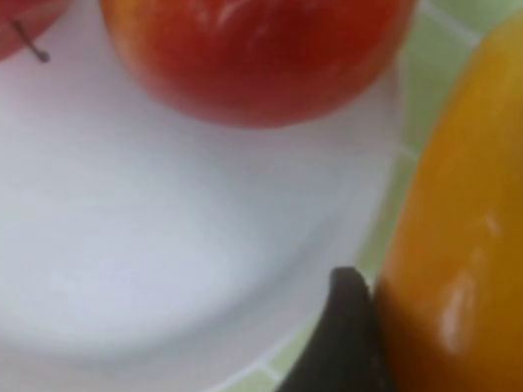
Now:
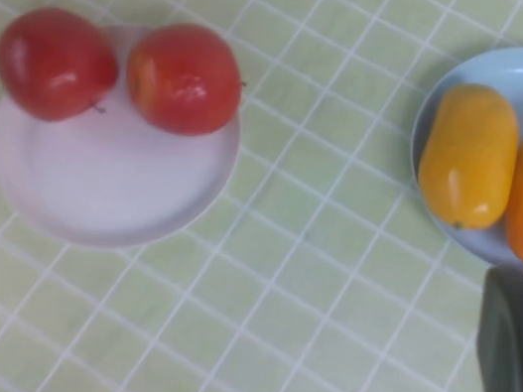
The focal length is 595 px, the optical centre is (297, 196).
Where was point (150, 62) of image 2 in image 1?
out of view
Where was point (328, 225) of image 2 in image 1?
out of view
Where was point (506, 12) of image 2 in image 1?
out of view
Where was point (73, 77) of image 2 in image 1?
out of view
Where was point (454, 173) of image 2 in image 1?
out of view
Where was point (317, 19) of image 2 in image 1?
out of view
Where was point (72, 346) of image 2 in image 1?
out of view
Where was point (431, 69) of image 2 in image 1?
out of view
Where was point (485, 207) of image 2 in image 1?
out of view
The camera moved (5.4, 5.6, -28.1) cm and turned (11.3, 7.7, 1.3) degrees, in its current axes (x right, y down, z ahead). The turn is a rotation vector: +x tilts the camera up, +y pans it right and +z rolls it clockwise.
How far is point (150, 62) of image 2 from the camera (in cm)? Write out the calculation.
Same point in image 1: out of view, so can't triangulate
Estimated depth: about 40.7 cm
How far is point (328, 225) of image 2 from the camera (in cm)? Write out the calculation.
Same point in image 1: out of view, so can't triangulate
Estimated depth: about 45.4 cm
